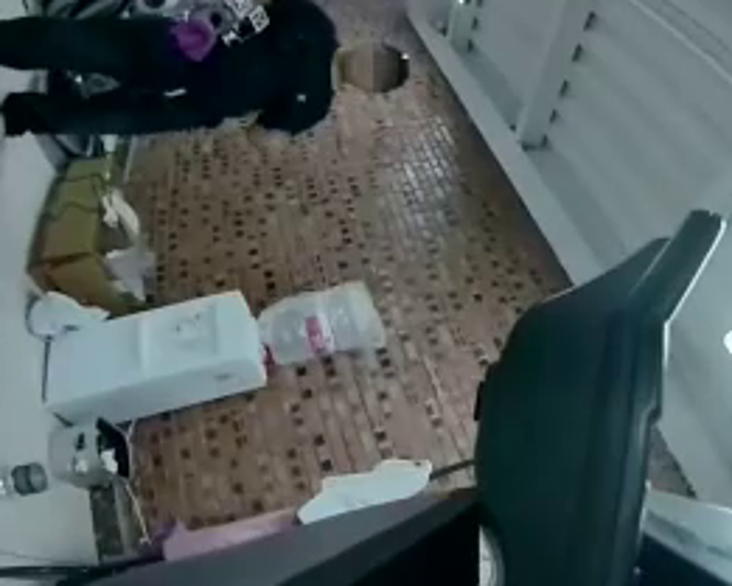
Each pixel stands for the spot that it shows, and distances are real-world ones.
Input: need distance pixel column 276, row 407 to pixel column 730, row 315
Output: 7.2 feet.
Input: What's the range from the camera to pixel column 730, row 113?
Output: 4.3 feet.
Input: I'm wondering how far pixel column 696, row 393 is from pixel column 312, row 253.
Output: 7.3 feet.
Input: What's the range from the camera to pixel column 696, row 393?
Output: 5.8 feet.
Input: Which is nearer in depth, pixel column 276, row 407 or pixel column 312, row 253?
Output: Pixel column 276, row 407.
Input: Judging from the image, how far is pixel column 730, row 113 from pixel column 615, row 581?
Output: 7.0 feet.
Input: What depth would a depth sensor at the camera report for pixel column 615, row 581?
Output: 0.2 feet.
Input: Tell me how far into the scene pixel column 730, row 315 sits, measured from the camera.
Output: 5.1 feet.
